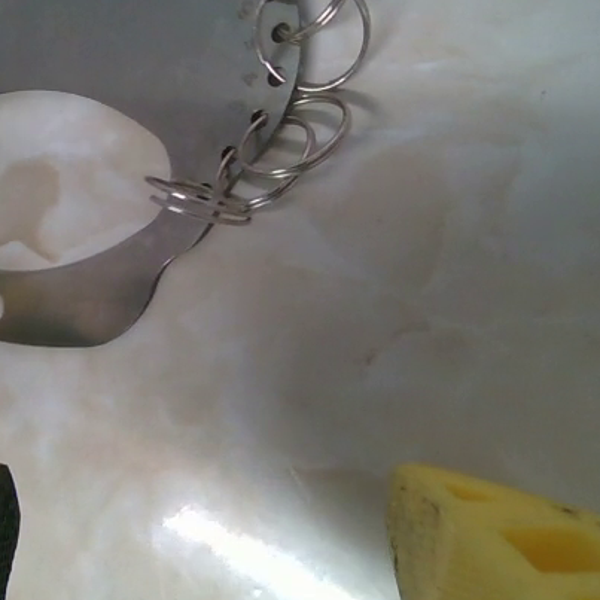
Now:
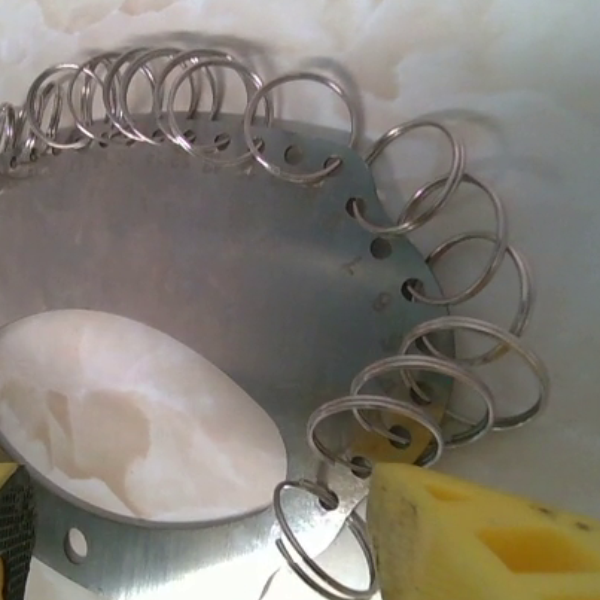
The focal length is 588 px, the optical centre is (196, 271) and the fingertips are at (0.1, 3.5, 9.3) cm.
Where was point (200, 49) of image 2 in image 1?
out of view
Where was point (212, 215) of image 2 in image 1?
out of view
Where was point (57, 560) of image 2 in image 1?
out of view
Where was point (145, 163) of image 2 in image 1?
out of view
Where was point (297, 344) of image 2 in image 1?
[178, 68]
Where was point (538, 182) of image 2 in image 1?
out of view
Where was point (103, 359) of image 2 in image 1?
[18, 134]
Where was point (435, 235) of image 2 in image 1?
out of view
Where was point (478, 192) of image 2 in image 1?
out of view
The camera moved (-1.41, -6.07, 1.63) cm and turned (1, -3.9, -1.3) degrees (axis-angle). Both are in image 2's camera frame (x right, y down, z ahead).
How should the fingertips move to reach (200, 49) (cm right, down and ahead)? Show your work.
In image 1: out of view, so can't triangulate
Depth ≈ 14.5 cm
Right of the camera = (x - centre x) · depth / focal length = (200 - 196) · 14.5 / 588 = 0.1 cm
Down from the camera = (y - centre y) · depth / focal length = (49 - 271) · 14.5 / 588 = -5.5 cm
Offset = (right, down, depth) - fingertips = (0.1, -5.5, 14.5) - (0.1, 3.5, 9.3) = (0.0, -9.0, 5.2) cm
Is that point where the fingertips would close? no
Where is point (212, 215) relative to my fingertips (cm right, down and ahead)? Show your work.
In image 1: out of view, so can't triangulate
Depth ≈ 13.8 cm
Right of the camera = (x - centre x) · depth / focal length = (212 - 196) · 13.8 / 588 = 0.4 cm
Down from the camera = (y - centre y) · depth / focal length = (215 - 271) · 13.8 / 588 = -1.3 cm
Offset = (right, down, depth) - fingertips = (0.4, -1.3, 13.8) - (0.1, 3.5, 9.3) = (0.3, -4.8, 4.5) cm
Is that point where the fingertips would close? no
